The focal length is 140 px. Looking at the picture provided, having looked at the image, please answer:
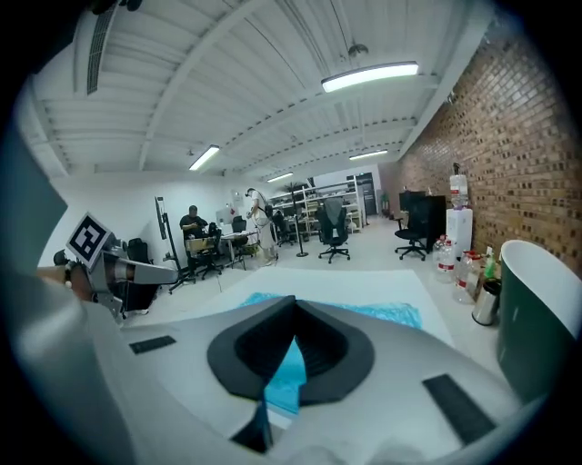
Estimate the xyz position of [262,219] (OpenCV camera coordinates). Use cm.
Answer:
(-60.1, -22.9, 273.6)

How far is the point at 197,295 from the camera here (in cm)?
184.8

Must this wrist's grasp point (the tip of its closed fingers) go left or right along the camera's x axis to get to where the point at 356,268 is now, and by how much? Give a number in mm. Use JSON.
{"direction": "right", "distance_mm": 1042}

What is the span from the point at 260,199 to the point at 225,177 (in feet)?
8.134

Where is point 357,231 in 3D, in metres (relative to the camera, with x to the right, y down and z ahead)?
(2.272, 0.020, 4.453)

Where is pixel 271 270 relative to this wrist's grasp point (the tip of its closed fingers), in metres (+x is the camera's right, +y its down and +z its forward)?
(-0.110, 0.174, 0.653)

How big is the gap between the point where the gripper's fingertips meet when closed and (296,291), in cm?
46.2

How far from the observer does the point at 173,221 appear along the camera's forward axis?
2.862 metres

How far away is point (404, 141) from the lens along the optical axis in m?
2.948

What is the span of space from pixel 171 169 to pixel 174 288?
3040 mm

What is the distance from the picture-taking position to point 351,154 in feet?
13.670

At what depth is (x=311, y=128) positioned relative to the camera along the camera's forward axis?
2654 mm

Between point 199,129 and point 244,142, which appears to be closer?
point 199,129

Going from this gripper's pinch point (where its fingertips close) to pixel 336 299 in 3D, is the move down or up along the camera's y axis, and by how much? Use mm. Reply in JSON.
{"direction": "down", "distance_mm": 186}

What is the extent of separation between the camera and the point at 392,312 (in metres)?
0.302

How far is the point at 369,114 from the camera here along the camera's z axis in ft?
6.886

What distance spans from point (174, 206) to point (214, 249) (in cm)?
168.5

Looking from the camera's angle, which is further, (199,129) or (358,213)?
(358,213)

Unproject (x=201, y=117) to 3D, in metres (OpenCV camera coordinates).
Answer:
(-1.508, -1.888, 1.639)

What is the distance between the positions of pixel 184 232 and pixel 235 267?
4.748 feet

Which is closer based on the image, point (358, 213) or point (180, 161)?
point (180, 161)

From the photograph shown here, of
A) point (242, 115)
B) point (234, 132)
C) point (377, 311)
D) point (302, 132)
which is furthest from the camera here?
point (302, 132)

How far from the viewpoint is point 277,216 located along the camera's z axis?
13.447 feet

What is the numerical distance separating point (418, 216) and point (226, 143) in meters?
4.220

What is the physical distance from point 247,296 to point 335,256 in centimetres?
246.3

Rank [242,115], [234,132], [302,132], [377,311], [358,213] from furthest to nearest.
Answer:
[358,213], [302,132], [234,132], [242,115], [377,311]

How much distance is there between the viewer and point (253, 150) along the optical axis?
3.331 m
